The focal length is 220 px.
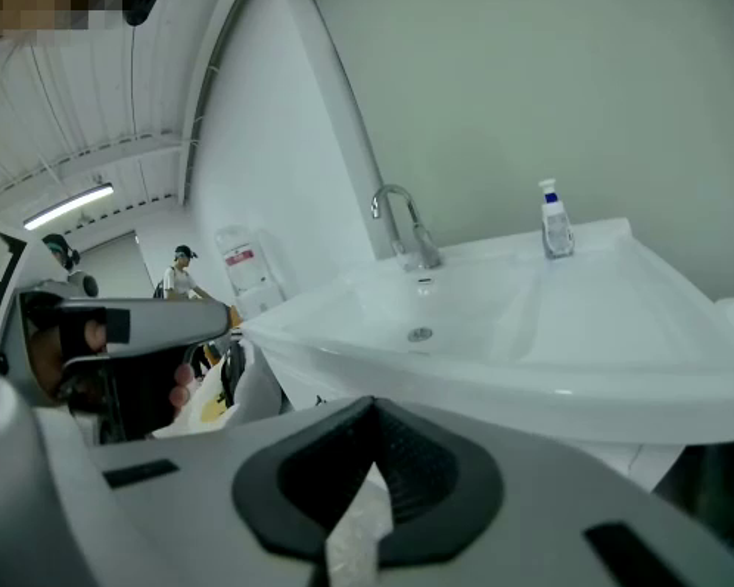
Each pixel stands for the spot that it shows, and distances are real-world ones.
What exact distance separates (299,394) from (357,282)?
0.425 meters

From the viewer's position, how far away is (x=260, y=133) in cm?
103.1

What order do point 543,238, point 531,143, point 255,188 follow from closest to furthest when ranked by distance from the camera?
point 543,238 < point 531,143 < point 255,188

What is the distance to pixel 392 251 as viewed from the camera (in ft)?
2.921

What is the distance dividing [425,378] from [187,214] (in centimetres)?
463.4

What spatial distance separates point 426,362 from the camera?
0.207 m

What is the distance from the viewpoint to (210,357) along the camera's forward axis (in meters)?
1.741

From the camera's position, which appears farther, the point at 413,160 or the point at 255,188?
the point at 255,188

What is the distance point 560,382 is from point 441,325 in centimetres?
43.0

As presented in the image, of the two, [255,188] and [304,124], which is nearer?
[304,124]

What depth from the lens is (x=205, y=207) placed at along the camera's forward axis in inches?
89.63

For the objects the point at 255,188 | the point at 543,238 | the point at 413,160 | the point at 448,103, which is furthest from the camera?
the point at 255,188

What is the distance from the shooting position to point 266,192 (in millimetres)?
1197

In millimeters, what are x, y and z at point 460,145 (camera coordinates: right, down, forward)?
(291, -474, 595)

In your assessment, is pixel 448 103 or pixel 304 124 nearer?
pixel 448 103

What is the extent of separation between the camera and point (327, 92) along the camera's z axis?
700mm

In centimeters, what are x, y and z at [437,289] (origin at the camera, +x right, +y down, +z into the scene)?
(18.1, -0.9, 55.7)

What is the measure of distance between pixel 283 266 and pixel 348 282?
28.52 inches

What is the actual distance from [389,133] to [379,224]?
35.9cm

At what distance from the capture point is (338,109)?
2.401 feet

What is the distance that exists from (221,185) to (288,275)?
1.161m

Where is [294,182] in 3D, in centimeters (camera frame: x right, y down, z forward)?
(-35.5, -53.2, 98.7)

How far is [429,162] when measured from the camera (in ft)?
2.261
